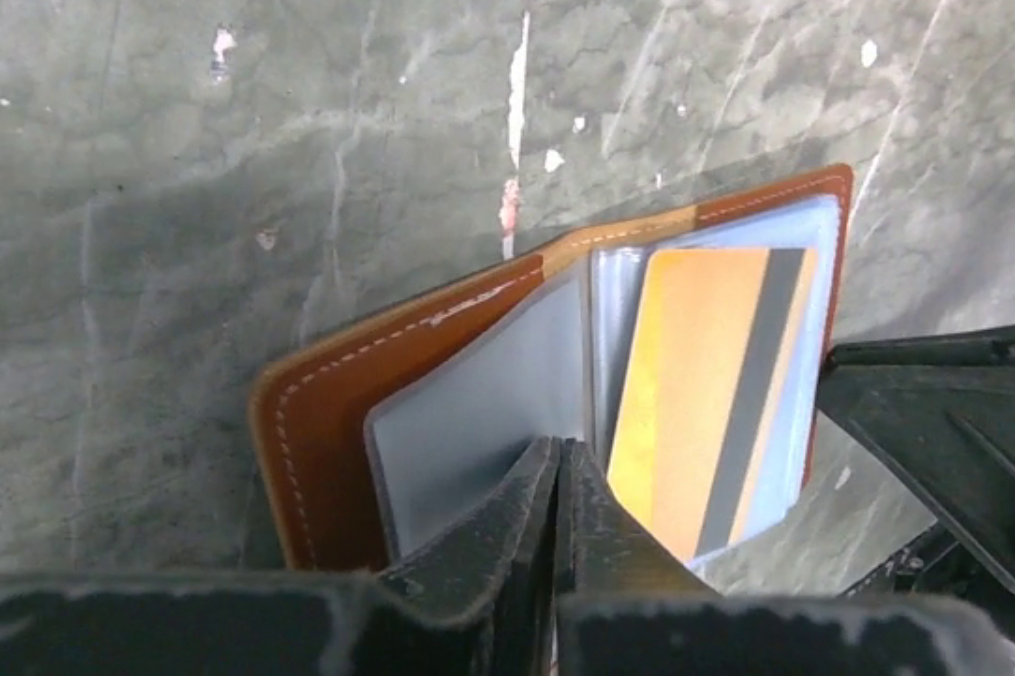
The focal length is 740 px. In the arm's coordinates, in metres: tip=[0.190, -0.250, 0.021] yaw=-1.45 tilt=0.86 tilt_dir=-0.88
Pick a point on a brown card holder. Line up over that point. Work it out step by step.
Brown card holder: pixel (313, 399)
Going straight down, the gripper lands at: (543, 427)
Error right in the image ≈ -0.049 m
Error up in the image ≈ 0.027 m
Image right, in the arm's axes = (cos(yaw), sin(yaw)) = (cos(-1.45), sin(-1.45)) = (0.121, -0.993)
Image up, in the arm's axes = (-sin(yaw), cos(yaw)) = (0.993, 0.121)
Move = error right × image right + error up × image up = -0.049 × (0.121, -0.993) + 0.027 × (0.993, 0.121) = (0.021, 0.052) m
Target = tip + move = (0.190, -0.250) + (0.021, 0.052) = (0.211, -0.198) m
Distance to move = √(0.021² + 0.052²) = 0.056 m
Already lined up (within 0.02 m)? 0.056 ≥ 0.02, so no
